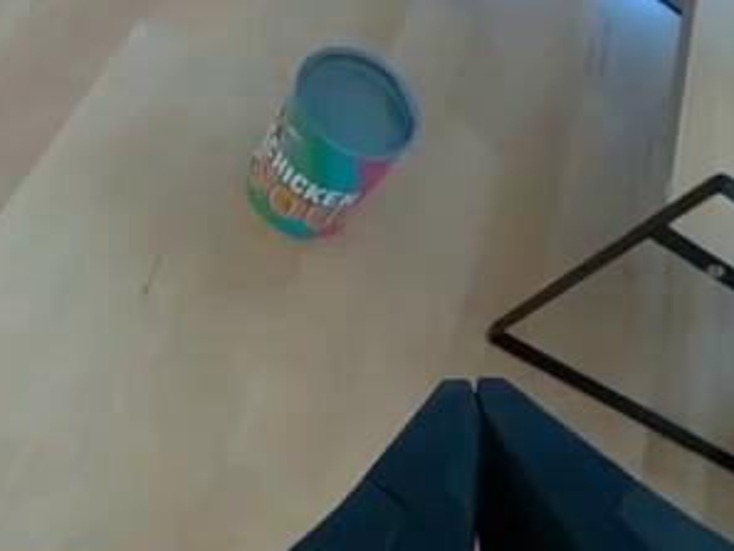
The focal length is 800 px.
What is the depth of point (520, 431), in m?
0.086
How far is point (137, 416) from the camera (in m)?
0.362
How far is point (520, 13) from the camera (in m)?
0.611
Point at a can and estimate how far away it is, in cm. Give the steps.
Pixel: (344, 129)
Edge pixels: (262, 216), (388, 67)
Span in pixels = sqrt((388 - 262)^2 + (216 - 67)^2) = 195 px
Physical span ≈ 10.2 cm
Depth = focal length * physical span / span in pixels = 800 * 10.2 / 195 = 41.8 cm
